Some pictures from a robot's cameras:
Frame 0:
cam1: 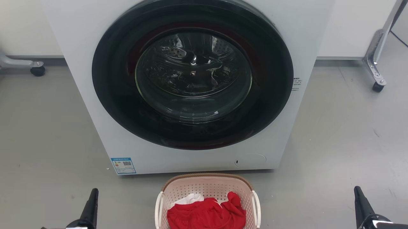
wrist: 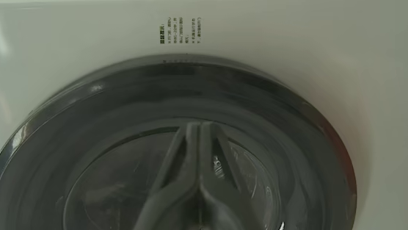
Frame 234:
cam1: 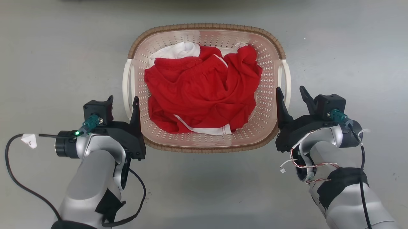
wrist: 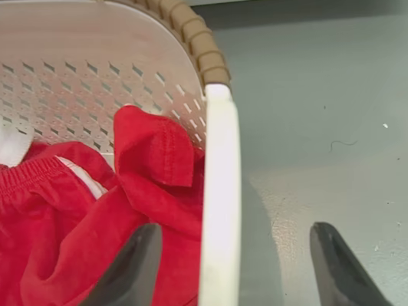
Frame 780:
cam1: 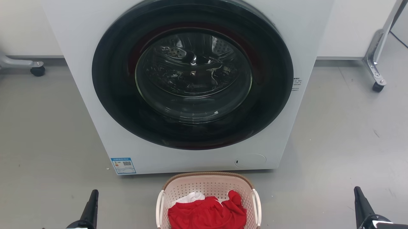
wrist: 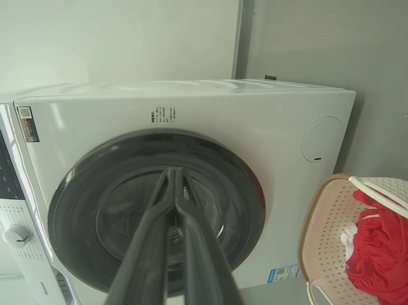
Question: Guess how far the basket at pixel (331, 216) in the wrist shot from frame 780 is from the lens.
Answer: 481 mm

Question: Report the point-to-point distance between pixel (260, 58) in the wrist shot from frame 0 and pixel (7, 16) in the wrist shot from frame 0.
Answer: 277 mm

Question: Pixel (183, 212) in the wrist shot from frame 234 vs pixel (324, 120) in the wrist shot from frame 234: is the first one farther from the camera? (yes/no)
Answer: No

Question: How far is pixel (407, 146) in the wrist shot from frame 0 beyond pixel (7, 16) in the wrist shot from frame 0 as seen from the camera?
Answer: 114 mm

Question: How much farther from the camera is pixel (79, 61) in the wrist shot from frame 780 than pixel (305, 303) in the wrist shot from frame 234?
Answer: 691 mm

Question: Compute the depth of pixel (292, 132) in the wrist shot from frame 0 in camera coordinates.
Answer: 437 mm

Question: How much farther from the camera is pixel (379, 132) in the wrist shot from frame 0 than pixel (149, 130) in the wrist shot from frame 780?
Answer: 92 mm

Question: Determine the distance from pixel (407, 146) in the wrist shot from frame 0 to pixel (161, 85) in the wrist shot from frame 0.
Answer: 359 mm

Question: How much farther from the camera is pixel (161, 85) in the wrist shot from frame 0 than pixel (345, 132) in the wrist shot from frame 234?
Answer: 135 mm

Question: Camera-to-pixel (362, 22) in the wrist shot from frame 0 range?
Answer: 427 mm

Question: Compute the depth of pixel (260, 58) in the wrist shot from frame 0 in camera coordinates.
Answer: 427 mm

